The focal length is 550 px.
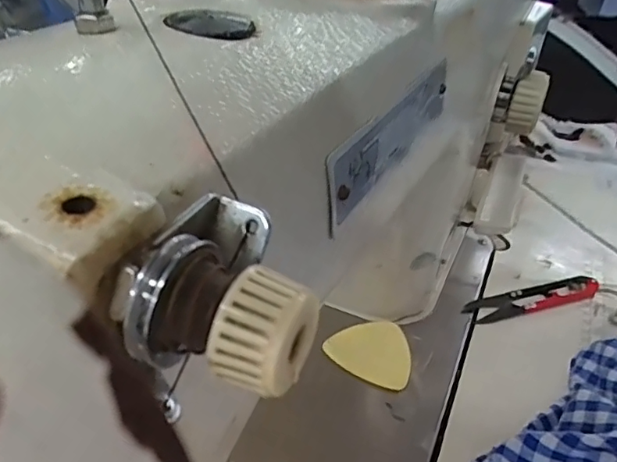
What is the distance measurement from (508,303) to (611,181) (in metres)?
0.261

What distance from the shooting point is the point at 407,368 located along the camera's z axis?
336mm

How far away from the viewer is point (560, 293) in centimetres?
40.4

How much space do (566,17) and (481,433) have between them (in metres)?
0.769

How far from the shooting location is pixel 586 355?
0.969 ft

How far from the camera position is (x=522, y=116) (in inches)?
14.00

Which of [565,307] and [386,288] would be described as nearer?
[386,288]

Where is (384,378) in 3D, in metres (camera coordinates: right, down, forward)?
(0.046, 0.088, 0.329)

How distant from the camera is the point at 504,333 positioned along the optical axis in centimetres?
37.5

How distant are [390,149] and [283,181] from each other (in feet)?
0.152

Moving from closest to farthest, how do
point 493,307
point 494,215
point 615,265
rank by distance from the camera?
point 494,215 < point 493,307 < point 615,265

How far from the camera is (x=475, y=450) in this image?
331 mm

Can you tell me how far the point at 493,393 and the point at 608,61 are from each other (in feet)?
2.579

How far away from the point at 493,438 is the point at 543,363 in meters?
0.064

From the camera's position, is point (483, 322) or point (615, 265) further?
point (615, 265)

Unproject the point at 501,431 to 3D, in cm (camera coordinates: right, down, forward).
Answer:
(11.7, 12.2, 33.6)

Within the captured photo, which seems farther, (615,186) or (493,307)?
(615,186)

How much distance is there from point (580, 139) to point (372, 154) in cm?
55.6

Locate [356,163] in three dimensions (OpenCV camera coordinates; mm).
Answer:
(12, -17, 142)

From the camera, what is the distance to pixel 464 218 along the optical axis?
1.626ft

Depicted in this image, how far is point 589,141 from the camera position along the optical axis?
61.5cm

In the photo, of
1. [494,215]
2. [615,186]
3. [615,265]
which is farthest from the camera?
[615,186]

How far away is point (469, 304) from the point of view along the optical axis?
390 millimetres
